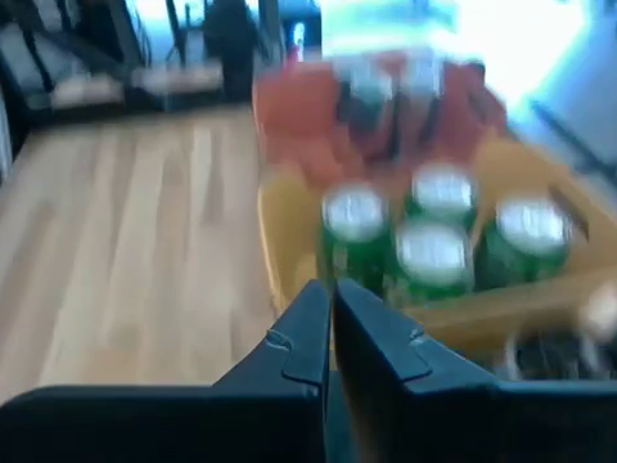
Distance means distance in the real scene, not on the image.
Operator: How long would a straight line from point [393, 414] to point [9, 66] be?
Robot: 30.5 inches.
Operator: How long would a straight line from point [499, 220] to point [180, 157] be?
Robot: 18.4 inches.
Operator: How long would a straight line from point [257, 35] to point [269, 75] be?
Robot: 4.9 inches.
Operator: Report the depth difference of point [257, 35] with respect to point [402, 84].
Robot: 6.2 inches.
